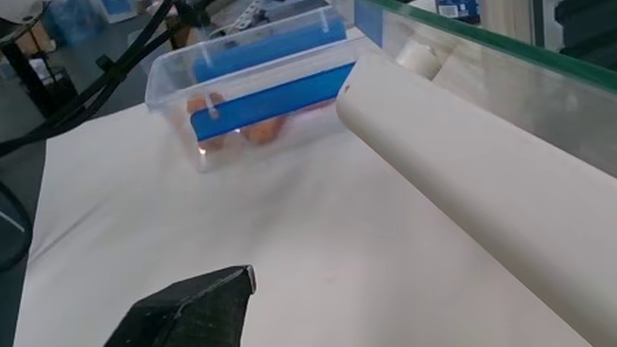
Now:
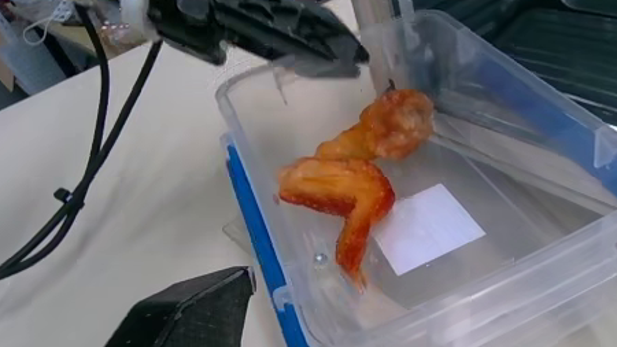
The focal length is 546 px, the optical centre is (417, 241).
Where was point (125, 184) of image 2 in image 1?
[211, 199]
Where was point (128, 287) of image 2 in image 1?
hidden
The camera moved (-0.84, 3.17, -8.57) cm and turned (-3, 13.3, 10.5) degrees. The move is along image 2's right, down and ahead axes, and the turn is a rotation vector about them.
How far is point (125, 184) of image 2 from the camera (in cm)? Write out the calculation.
Same point in image 1: (211, 199)
Lens distortion: small
Corrected for the turn = (211, 199) rotated by (3, -13.3, -10.5) degrees = (41, 219)
Disparity in x = 41 − 125 = -84 px
Pixels from centre = 41 − 417 = -376 px
Depth = (focal length × move right − pixels from centre × move ahead) / disparity = (546 × (-0.84) − (-376) × (-8.57)) / (-84) = (-458.64 − 3222.32) / (-84) = -3680.96 / (-84) = 43.8 cm
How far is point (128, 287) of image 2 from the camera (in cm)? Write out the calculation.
Same point in image 1: hidden, so can't triangulate
Depth ≈ 35.9 cm
